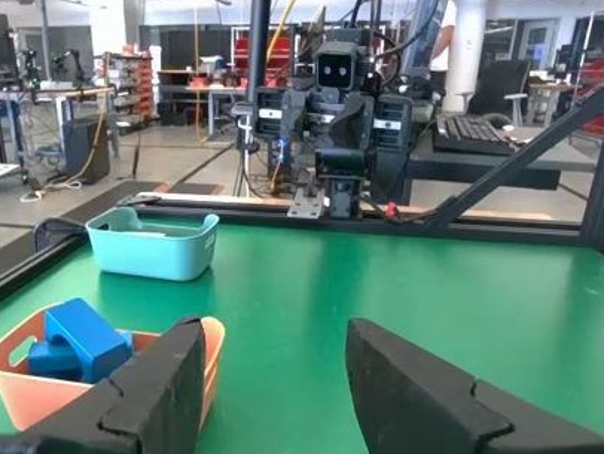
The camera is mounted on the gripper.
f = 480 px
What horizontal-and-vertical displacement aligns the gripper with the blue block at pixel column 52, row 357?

Left: 5.4 in, then down: 5.1 in

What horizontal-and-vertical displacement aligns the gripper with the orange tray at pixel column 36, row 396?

Left: 5.5 in, then down: 5.4 in

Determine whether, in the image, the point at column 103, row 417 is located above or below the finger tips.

Below

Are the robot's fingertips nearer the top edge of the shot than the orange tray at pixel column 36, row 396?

Yes

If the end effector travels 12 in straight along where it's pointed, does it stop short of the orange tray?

No

